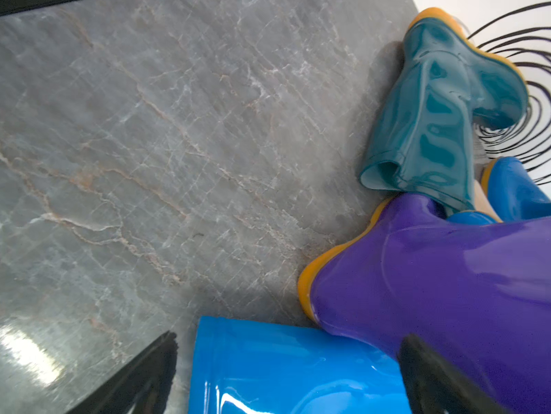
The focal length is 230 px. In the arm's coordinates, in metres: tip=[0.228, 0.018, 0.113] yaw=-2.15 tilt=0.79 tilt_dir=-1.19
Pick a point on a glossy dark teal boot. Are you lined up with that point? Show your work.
Glossy dark teal boot: at (458, 87)
Going straight down, the gripper lands at: (223, 295)
Offset right in the image ≈ 0.282 m
Offset up in the image ≈ 0.231 m
Image right, in the arm's axes = (cos(yaw), sin(yaw)) = (cos(-2.15), sin(-2.15)) = (-0.547, -0.837)
Image up, in the arm's axes = (-sin(yaw), cos(yaw)) = (0.837, -0.547)
Move = offset right × image right + offset up × image up = 0.282 × (-0.547, -0.837) + 0.231 × (0.837, -0.547) = (0.039, -0.362) m
Target = tip + move = (0.228, 0.018) + (0.039, -0.362) = (0.267, -0.344) m
Length of the move = √(0.039² + (-0.362)²) = 0.364 m
Lined up (within 0.02 m)? 0.364 ≥ 0.02, so no
